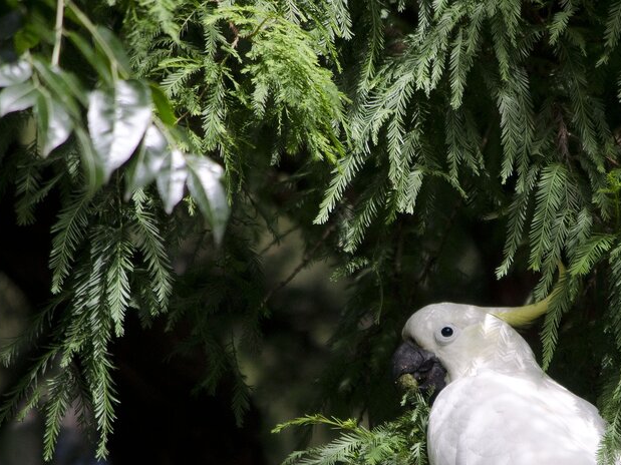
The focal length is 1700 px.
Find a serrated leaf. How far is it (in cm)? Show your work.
Location: (118, 121)
Opposite edges: (106, 172), (130, 81)
Size in pixels = √((130 − 106)² + (172 − 81)²) = 94 px
True size ≈ 7.3 cm
Distance from the camera = focal length × true size / size in pixels = 1700 × 7.3 / 94 = 132.0 cm
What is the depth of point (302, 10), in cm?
180.6
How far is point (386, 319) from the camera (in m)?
2.189
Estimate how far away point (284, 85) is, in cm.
174.3
